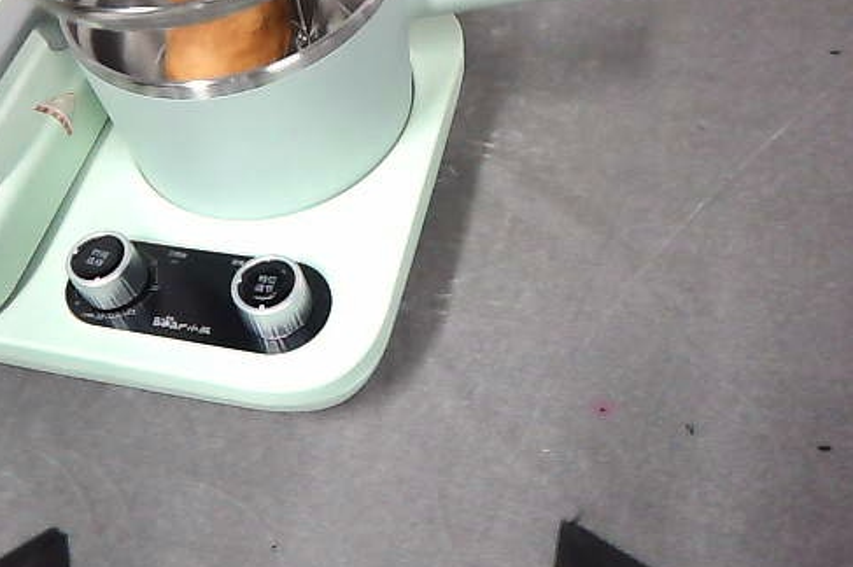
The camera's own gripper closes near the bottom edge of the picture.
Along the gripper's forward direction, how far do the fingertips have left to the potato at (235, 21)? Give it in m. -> 0.267
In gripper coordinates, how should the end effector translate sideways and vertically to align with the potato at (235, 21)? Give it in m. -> left: 0.033, up: 0.086
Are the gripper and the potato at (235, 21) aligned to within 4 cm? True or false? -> false
